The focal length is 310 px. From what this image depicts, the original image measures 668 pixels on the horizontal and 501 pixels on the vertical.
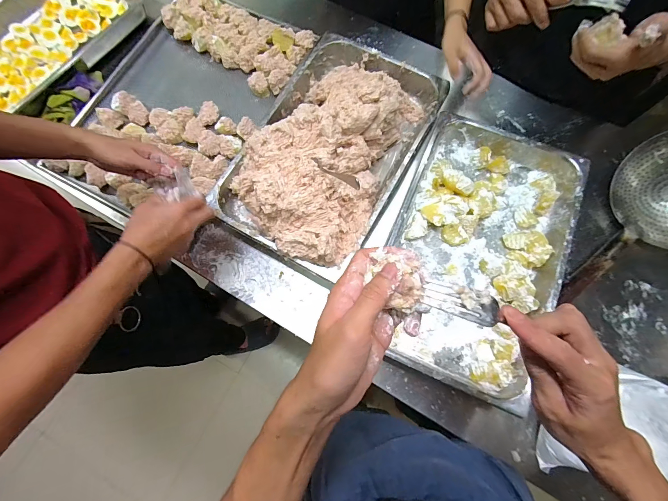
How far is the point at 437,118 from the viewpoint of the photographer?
0.688 metres

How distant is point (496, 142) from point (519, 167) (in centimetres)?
9.0

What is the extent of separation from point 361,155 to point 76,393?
6.109 ft

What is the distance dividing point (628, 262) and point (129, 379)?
7.124ft

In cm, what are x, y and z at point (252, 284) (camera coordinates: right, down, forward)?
(-17.2, 7.2, 65.4)

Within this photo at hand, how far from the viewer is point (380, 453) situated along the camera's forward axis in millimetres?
419

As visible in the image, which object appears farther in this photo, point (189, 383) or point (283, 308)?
point (189, 383)

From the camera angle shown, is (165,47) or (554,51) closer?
(554,51)

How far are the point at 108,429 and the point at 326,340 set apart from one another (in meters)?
2.097

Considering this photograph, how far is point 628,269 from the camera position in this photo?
2.149 ft

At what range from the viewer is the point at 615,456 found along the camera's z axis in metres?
0.268

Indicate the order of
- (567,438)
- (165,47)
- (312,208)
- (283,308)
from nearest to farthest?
(567,438) → (312,208) → (283,308) → (165,47)

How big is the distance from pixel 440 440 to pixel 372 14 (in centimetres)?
105.1

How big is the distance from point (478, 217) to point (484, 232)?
4.9cm

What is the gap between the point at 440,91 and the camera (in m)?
0.733

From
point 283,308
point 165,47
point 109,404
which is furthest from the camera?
point 109,404

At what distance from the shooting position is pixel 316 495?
1.332 feet

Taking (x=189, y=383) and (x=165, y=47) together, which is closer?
(x=165, y=47)

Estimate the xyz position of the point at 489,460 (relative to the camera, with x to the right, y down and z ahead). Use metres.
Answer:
(0.255, 0.343, 0.506)

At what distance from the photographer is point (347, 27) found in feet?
2.935

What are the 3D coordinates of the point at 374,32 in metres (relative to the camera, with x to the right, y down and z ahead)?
(0.115, -0.617, 0.874)

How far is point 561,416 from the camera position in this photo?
0.871ft

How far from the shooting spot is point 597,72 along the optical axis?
48.5 centimetres
